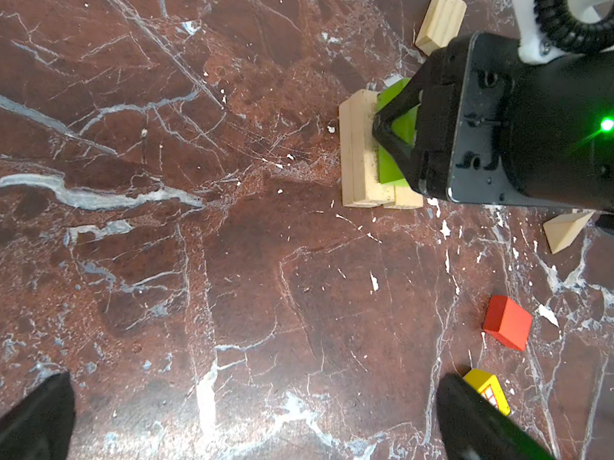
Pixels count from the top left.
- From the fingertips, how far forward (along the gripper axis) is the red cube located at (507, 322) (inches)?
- Something like 6.0 in.
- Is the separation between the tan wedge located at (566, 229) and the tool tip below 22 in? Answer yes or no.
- Yes
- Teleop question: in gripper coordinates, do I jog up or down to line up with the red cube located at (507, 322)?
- For pointing at the red cube located at (507, 322), the required vertical shift in the tool frame is down.
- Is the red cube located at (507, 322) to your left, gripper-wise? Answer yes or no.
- No
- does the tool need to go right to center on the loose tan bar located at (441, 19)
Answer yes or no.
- Yes
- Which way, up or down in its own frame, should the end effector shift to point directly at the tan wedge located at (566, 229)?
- For pointing at the tan wedge located at (566, 229), the required vertical shift in the gripper's frame is down.
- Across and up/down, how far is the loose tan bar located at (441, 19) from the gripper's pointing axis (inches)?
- The gripper should go 6.6 in right and 2.9 in up.
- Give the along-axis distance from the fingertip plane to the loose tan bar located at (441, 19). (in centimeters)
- Around 28.4 cm to go.
